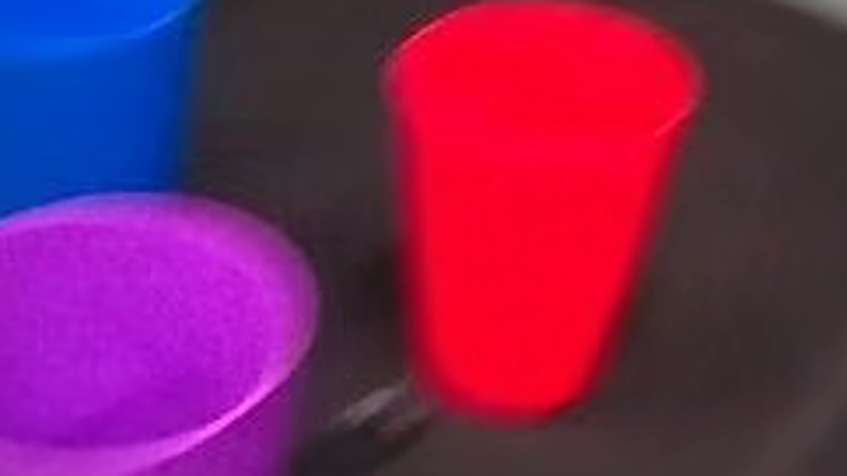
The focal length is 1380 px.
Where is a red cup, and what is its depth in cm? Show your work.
Pixel: (540, 110)
Endpoints: (430, 388), (574, 1)
Apparent size = √((574 − 430)² + (388 − 1)²) = 413 px
Actual size ≈ 9.8 cm
Depth = focal length × actual size / apparent size = 1380 × 9.8 / 413 = 32.7 cm
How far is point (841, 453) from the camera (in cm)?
33.3
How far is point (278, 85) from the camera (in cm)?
43.9
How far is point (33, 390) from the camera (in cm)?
24.5
